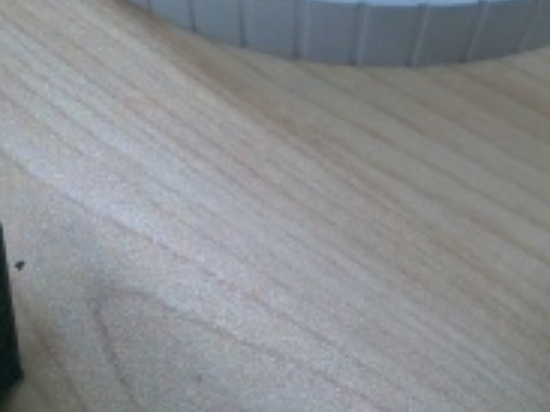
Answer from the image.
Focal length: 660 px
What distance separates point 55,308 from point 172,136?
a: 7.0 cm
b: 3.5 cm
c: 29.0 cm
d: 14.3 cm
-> b
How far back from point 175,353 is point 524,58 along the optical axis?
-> 2.4 cm
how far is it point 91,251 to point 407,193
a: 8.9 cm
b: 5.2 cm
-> b
